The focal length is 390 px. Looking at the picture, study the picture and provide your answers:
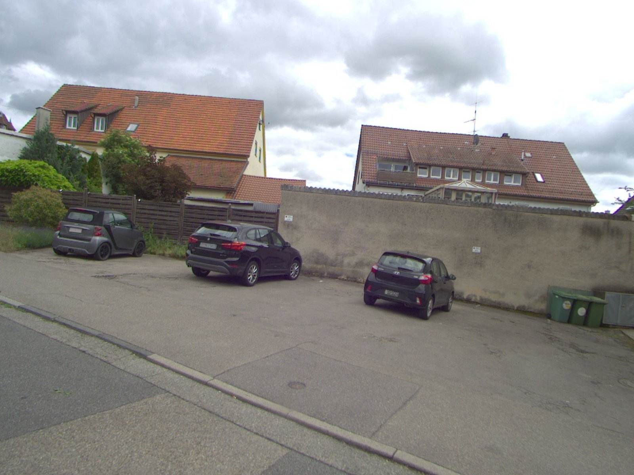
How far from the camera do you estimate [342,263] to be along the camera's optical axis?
15.1 meters

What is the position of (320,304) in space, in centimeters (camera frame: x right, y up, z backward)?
(9, -153, -913)

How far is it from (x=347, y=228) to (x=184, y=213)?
637 cm

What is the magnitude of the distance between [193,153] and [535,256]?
2650 cm

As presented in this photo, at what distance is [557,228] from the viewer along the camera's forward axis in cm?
1512

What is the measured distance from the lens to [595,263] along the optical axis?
1507 centimetres

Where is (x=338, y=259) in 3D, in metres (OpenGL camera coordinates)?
(0.83, -0.84, -15.07)

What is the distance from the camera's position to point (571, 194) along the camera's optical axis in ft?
107

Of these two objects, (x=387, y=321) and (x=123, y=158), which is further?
(x=123, y=158)

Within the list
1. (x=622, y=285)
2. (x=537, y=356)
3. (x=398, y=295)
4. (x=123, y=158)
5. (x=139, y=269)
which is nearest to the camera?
(x=537, y=356)

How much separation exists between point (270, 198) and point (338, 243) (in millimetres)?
13715

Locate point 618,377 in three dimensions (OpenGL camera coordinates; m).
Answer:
(5.32, -2.37, -6.81)

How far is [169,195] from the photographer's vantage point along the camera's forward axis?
15.7 meters

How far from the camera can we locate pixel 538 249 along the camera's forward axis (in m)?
15.1

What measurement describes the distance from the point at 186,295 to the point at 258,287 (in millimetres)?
2534

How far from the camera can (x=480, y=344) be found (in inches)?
303

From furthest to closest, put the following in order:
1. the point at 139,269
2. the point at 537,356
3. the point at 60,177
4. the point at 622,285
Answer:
the point at 60,177 → the point at 622,285 → the point at 139,269 → the point at 537,356

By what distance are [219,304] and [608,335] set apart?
1347 centimetres

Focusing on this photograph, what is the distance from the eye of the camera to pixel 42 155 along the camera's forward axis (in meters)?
19.0

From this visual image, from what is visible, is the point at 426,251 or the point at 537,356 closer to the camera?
the point at 537,356

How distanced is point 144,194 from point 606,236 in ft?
59.6

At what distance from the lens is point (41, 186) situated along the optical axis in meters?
14.8

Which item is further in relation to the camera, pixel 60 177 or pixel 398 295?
pixel 60 177
